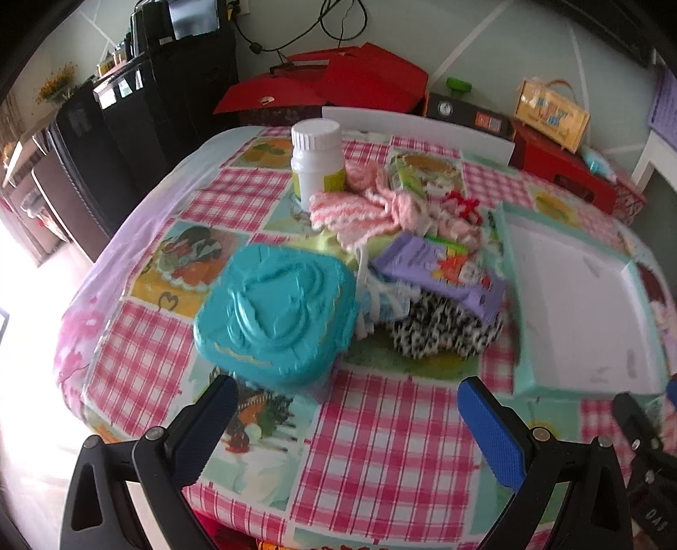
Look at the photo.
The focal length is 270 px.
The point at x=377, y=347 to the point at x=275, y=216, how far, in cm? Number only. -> 19.3
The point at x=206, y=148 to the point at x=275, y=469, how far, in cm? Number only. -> 53.1
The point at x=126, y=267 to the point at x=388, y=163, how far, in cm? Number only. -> 39.2
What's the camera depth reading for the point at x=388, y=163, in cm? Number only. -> 37.5
